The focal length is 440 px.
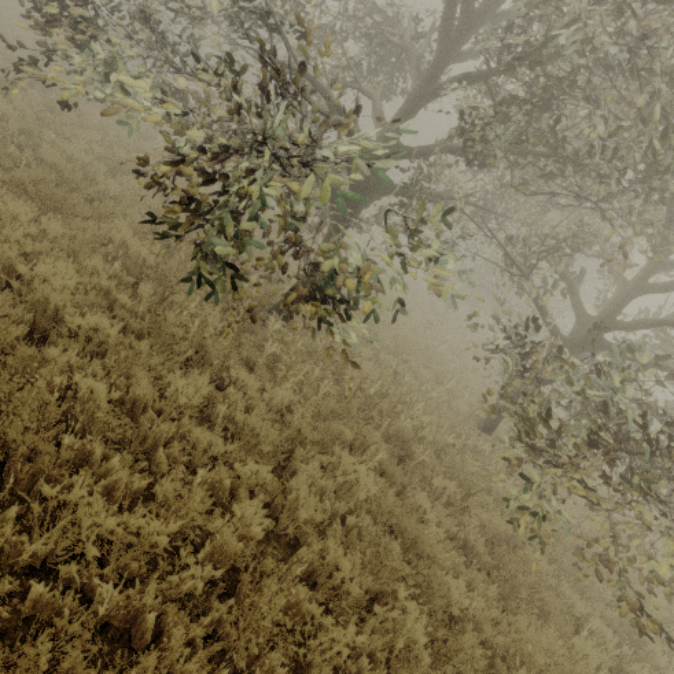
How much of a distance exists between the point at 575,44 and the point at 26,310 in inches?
299

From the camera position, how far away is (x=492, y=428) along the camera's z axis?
10857 mm

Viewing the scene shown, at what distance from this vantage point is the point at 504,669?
5300mm

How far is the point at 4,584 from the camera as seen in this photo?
3102 mm

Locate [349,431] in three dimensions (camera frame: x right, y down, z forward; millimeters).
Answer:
(176, 1454, 7126)

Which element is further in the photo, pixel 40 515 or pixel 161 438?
pixel 161 438

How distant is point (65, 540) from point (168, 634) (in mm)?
1039

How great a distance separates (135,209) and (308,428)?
261 inches

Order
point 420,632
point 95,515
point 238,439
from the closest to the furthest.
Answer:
point 95,515 → point 420,632 → point 238,439

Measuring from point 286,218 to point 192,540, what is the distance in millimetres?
3227

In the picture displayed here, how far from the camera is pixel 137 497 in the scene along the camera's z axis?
4.38 meters

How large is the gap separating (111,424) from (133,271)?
404cm

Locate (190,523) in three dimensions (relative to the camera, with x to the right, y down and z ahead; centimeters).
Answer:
(-136, 169, 417)

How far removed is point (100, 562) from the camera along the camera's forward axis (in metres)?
3.71

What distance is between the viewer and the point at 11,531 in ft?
10.3

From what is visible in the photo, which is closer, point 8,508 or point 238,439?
point 8,508

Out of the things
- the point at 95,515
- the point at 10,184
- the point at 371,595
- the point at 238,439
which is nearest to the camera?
the point at 95,515

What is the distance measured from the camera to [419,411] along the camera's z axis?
9839mm

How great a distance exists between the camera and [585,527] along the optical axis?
998 cm

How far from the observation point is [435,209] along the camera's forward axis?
4954mm

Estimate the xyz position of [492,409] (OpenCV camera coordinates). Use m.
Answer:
(2.31, 1.05, 6.84)

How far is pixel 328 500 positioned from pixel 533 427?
2.98 m

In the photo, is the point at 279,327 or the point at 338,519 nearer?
the point at 338,519
